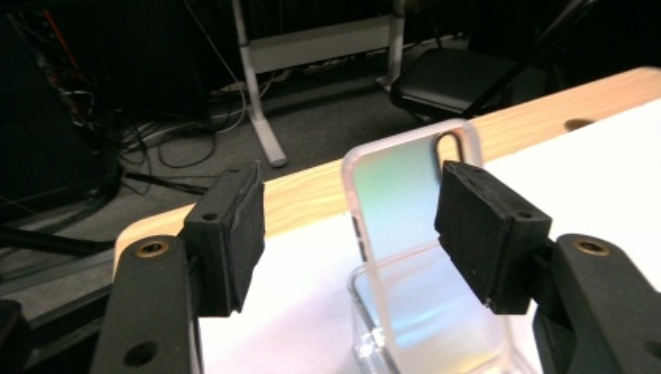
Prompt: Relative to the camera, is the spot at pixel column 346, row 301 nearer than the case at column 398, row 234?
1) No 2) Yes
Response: 1)

